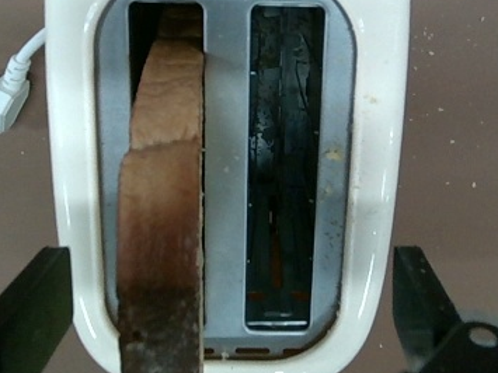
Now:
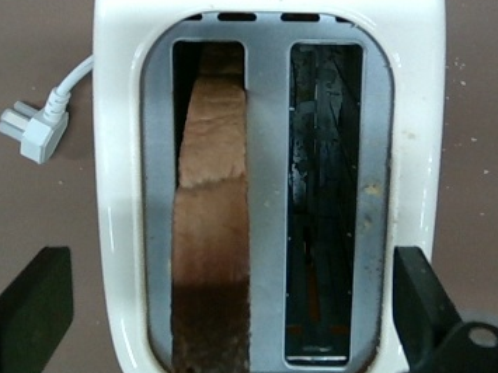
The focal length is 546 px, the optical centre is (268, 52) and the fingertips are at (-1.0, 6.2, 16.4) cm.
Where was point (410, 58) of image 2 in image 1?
[373, 21]
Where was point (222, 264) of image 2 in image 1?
[170, 226]
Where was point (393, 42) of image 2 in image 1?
[356, 5]
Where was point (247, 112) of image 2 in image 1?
[206, 76]
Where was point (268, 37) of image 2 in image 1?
out of view
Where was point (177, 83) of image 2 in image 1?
[134, 46]
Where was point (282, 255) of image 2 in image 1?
[242, 221]
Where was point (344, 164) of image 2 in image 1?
[310, 133]
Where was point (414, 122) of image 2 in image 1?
[376, 86]
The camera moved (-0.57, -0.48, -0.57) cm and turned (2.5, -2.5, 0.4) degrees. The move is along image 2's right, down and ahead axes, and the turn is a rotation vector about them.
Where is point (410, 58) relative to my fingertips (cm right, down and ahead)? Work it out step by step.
Same point in image 1: (373, 21)
Lens distortion: small
Without the rotation = (373, 21) rotated by (-2.5, 2.5, -0.4) degrees = (398, 44)
Parallax in y = 44 − 58 = -14 px
Pixels from centre = 44 − 52 = -8 px
Depth = (focal length × move down − pixels from centre × move ahead) / parallax = (546 × (-0.48) − (-8) × (-0.57)) / (-14) = (-262.08 − 4.56) / (-14) = -266.64 / (-14) = 19.0 cm
Right of the camera = (x − centre x) × depth / focal length = (410 − 268) × 19.0 / 546 = 4.9 cm
Down from the camera = (y − centre y) × depth / focal length = (58 − 52) × 19.0 / 546 = 0.2 cm
Offset = (right, down, depth) − fingertips = (4.9, 0.2, 19.0) − (-1.0, 6.2, 16.4) = (5.9, -6.0, 2.6) cm
Between the fingers? no
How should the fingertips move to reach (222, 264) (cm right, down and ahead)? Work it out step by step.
Same point in image 1: (170, 226)
Lens distortion: small
Without the rotation = (170, 226) rotated by (-2.5, 2.5, -0.4) degrees = (194, 252)
Parallax in x = 194 − 222 = -28 px
Pixels from centre = 194 − 268 = -74 px
Depth = (focal length × move right − pixels from centre × move ahead) / parallax = (546 × (-0.57) − (-74) × (-0.57)) / (-28) = (-311.22 − 42.18) / (-28) = -353.4 / (-28) = 12.6 cm
Right of the camera = (x − centre x) × depth / focal length = (222 − 268) × 12.6 / 546 = -1.1 cm
Down from the camera = (y − centre y) × depth / focal length = (264 − 52) × 12.6 / 546 = 4.9 cm
Offset = (right, down, depth) − fingertips = (-1.1, 4.9, 12.6) − (-1.0, 6.2, 16.4) = (-0.1, -1.3, -3.8) cm
Between the fingers? maybe
